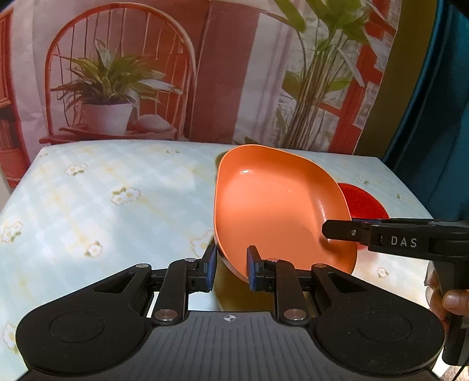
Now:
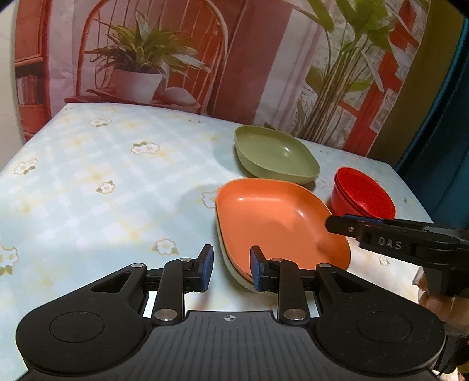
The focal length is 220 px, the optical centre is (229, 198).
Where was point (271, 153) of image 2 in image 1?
hidden
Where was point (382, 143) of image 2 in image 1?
[367, 138]
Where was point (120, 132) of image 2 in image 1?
[98, 179]
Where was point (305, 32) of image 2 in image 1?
[275, 36]
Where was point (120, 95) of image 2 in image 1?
[94, 130]
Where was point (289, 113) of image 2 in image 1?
[269, 123]
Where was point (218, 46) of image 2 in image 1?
[186, 65]
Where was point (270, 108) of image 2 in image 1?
[249, 122]
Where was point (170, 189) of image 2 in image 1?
[157, 242]
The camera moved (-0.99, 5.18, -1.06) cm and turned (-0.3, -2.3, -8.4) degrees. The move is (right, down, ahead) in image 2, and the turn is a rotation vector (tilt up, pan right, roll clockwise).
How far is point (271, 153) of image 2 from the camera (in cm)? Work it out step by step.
Same point in image 1: hidden, so can't triangulate
Depth by eye ≈ 39.4 cm
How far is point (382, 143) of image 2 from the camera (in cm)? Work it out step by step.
Same point in image 1: (367, 138)
Lens distortion: too large to triangulate
Depth by eye ≈ 58.8 cm
